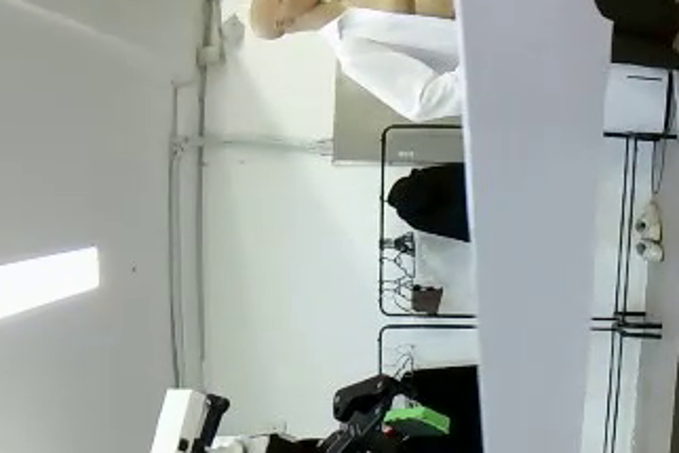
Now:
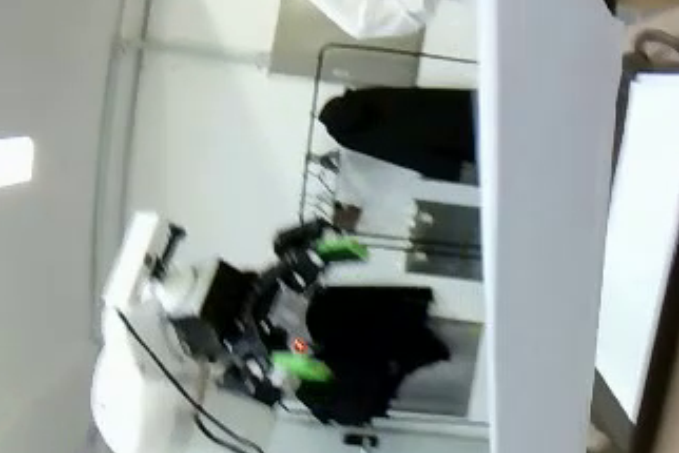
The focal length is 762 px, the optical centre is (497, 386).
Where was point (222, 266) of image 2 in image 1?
[275, 441]
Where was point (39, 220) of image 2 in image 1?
[113, 328]
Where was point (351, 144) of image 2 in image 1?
[423, 226]
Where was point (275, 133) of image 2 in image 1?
[346, 220]
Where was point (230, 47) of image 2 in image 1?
[291, 136]
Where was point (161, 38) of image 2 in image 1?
[219, 133]
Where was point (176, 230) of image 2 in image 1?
[217, 401]
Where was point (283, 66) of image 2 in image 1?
[347, 152]
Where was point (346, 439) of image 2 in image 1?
out of view
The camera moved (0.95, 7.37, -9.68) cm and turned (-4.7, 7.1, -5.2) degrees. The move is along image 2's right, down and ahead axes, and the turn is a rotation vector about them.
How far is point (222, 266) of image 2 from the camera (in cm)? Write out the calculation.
In image 1: (275, 441)
Lens distortion: too large to triangulate
Depth: about 57.0 cm
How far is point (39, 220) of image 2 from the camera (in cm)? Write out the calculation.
In image 1: (113, 328)
Lens distortion: too large to triangulate
Depth: about 307.4 cm
